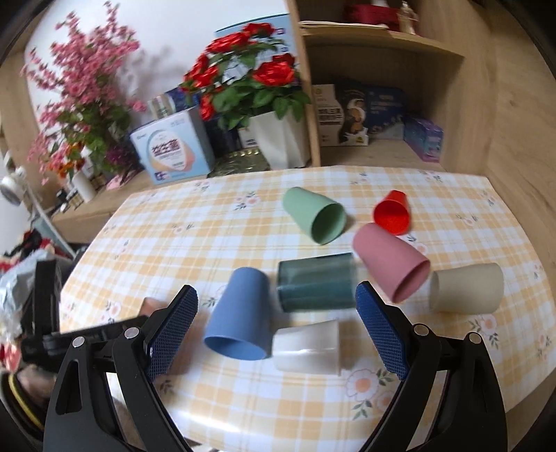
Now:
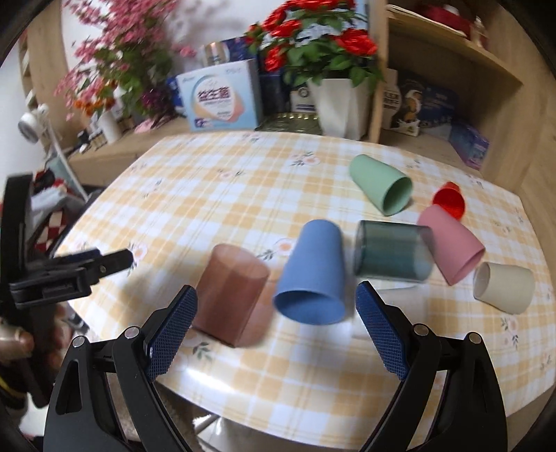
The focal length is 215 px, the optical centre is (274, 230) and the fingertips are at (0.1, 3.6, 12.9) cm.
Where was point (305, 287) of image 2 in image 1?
[222, 334]
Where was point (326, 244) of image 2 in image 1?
[245, 291]
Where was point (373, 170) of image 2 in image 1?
[303, 201]
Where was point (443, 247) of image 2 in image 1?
[378, 268]
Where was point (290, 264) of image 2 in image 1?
[215, 313]
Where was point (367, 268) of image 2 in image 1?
[294, 305]
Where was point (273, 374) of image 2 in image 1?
[221, 404]
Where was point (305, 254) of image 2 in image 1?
[226, 303]
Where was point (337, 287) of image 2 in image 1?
[253, 330]
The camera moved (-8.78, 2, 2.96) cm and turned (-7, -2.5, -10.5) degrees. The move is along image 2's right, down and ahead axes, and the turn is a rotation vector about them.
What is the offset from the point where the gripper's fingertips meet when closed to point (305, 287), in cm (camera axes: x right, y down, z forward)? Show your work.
Match in image 1: (222, 334)
Lens distortion: too large to triangulate
Depth by eye ≈ 17.3 cm
Right of the camera ≈ 2.6 cm
Down from the camera ≈ 4.7 cm
Offset = (right, down, depth) - fingertips = (2.6, 4.7, 17.3) - (0.1, 3.6, 12.9) = (2.5, 1.1, 4.4) cm
Would the fingertips close on that exact spot? no
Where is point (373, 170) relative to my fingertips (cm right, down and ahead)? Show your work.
Match in image 1: (303, 201)
Lens distortion: too large to triangulate
Depth by eye ≈ 30.4 cm
Right of the camera ≈ 15.7 cm
Down from the camera ≈ -9.5 cm
Offset = (right, down, depth) - fingertips = (15.7, -9.5, 30.4) - (0.1, 3.6, 12.9) = (15.6, -13.1, 17.5) cm
Would the fingertips close on that exact spot? no
